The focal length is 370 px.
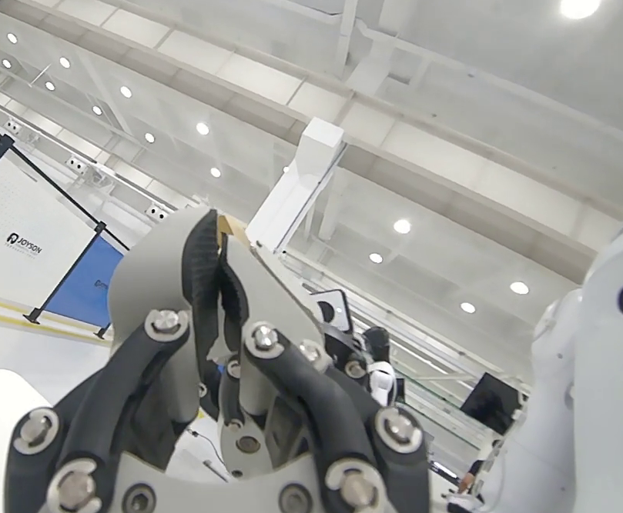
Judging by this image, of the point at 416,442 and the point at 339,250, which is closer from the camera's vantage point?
the point at 416,442

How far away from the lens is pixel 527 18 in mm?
3676

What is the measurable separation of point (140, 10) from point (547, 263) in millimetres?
6984

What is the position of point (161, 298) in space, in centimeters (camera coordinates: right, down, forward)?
(-4.5, 1.3, 10.7)

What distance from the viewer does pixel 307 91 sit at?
5.208 m

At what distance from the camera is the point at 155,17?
5283 millimetres

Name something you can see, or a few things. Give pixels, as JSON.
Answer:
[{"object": "key", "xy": [223, 223]}]

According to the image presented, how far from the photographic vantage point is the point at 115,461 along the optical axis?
6.6 centimetres

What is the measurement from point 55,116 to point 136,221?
9.414ft

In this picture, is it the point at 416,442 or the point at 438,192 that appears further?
the point at 438,192

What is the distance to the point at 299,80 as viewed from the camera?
525.9cm

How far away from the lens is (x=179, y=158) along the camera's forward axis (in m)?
6.694

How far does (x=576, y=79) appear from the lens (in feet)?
13.252

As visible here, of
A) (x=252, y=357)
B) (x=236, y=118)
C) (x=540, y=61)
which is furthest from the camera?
(x=236, y=118)

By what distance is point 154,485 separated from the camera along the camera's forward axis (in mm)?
64

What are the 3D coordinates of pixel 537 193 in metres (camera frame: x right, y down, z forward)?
(2.725, -0.772, 5.004)

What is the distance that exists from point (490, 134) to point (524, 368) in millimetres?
4139

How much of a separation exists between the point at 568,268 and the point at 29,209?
20.065 feet
